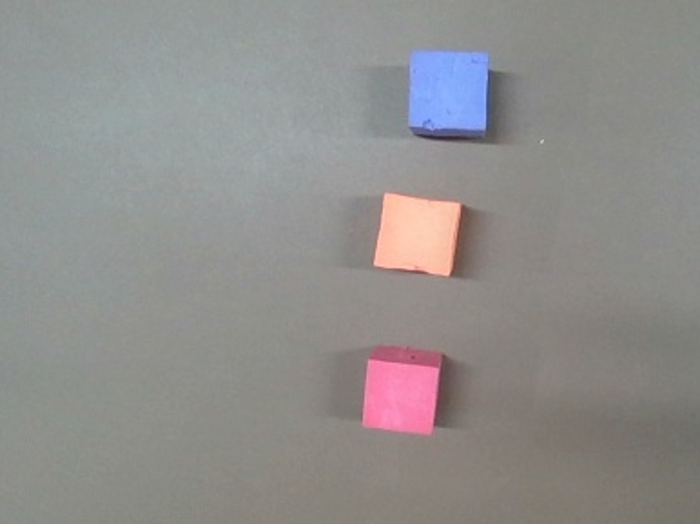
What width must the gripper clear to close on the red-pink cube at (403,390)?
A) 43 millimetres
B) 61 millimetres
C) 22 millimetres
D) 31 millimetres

B)

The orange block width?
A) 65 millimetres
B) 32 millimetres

A)

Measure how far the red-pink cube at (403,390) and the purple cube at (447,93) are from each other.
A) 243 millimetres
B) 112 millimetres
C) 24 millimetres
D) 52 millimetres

A)

